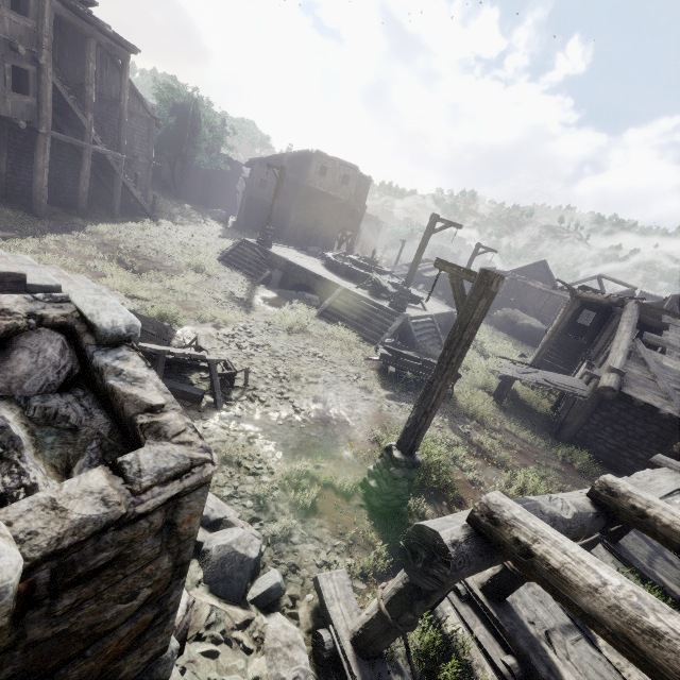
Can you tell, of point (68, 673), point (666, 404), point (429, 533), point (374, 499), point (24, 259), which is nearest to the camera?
point (68, 673)

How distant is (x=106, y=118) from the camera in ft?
68.9

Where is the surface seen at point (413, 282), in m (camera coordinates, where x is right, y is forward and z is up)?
(8.82, 40.59, 6.91)

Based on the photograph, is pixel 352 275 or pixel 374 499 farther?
pixel 352 275

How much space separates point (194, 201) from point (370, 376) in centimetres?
4110

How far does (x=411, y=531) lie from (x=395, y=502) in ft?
11.7

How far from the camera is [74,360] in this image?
173cm

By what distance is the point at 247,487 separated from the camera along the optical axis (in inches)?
238

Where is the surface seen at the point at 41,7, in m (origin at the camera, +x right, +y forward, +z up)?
(-12.51, 14.27, 13.94)

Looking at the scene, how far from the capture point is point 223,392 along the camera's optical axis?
8.34m

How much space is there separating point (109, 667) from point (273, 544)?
395 cm

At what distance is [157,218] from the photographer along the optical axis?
85.6 feet

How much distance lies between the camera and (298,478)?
6.63m

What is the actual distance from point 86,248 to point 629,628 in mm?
20338

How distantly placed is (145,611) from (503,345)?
26.7m

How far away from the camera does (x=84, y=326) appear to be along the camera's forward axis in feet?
5.85

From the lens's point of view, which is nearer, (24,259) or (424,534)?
(424,534)

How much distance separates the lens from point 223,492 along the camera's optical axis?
5.77m

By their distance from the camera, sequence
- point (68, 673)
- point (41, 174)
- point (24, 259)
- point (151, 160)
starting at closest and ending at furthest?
point (68, 673)
point (24, 259)
point (41, 174)
point (151, 160)

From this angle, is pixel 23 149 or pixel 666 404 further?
pixel 23 149

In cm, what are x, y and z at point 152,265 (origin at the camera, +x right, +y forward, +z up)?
(-891, 1616, 356)

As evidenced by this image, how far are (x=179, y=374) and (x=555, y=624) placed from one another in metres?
8.75

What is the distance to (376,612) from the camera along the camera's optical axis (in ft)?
12.6
